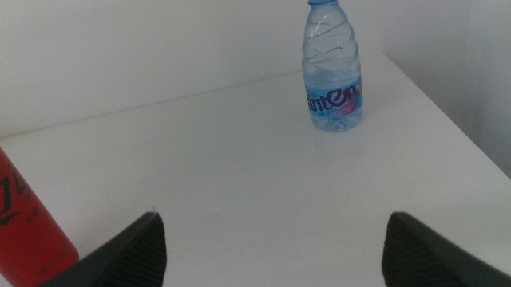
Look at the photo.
As seen by the hand camera, should the hand move up or down to line up on the red can seen at x=37, y=250? Down.
Along the gripper's pointing direction, would the red can seen at x=37, y=250 lie beyond a 20 centimeters advance? No.
can u tell if the red can seen at x=37, y=250 is left or right of gripper Looks like left.
Please estimate the fingertips' distance from the bottle seen at x=330, y=60. roughly 31.0 centimeters
